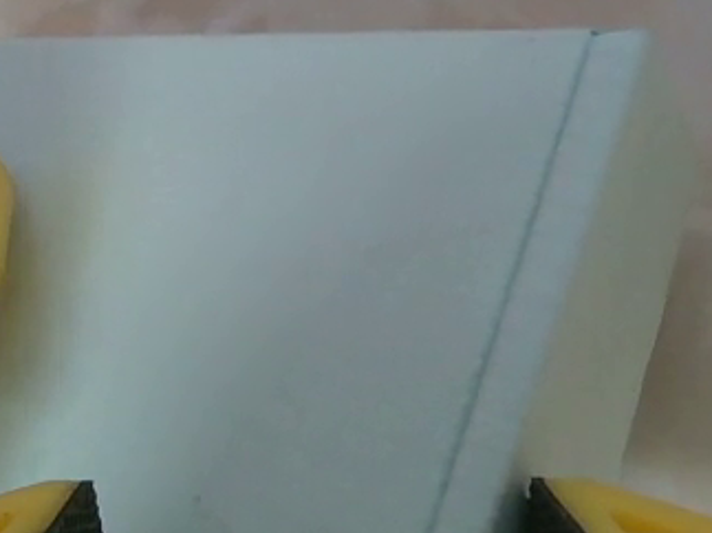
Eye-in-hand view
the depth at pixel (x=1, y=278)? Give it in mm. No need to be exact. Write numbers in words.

One hundred twenty-five millimetres

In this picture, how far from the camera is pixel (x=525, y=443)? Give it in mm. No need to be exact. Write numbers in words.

Ninety millimetres

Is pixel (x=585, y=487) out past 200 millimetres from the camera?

No

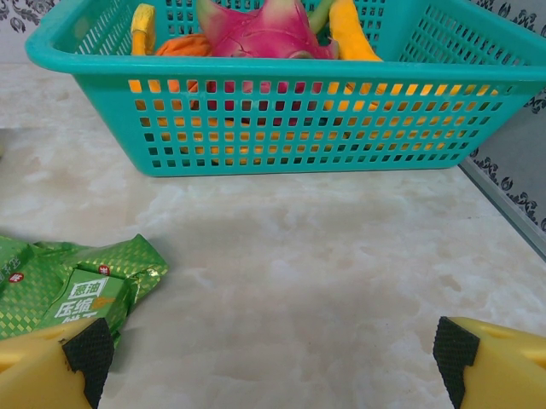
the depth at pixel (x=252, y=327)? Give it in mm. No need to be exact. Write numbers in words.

One hundred eighty-three millimetres

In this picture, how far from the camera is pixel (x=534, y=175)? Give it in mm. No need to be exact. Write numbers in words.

Three hundred twenty-two millimetres

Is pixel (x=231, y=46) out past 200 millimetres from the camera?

Yes

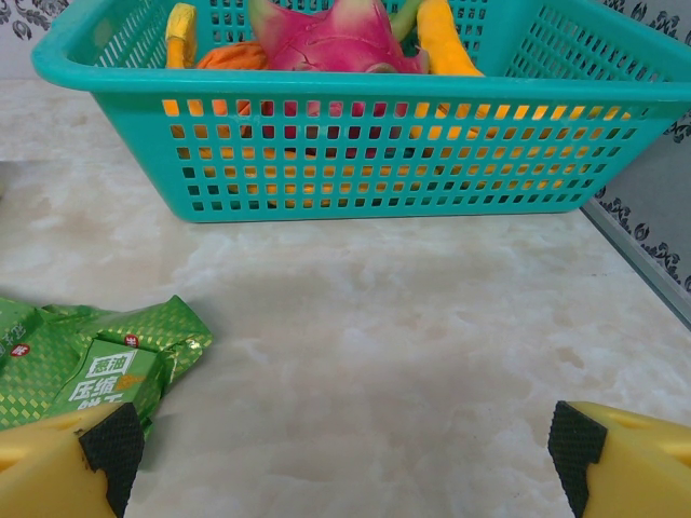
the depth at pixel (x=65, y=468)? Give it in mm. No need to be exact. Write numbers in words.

Sixty-nine millimetres

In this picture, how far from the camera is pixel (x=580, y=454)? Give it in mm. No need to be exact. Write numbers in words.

Eighty-three millimetres

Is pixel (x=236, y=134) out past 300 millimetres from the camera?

No

